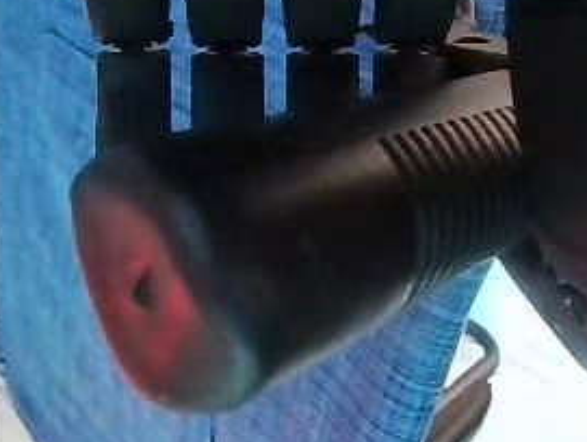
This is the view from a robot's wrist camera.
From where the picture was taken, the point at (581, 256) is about 9 centimetres away.
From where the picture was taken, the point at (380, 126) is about 10 centimetres away.
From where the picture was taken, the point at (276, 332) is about 9 centimetres away.
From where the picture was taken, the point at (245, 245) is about 9 centimetres away.
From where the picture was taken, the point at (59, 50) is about 34 centimetres away.
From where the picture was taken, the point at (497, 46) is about 13 centimetres away.
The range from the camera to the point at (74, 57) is 33 centimetres.
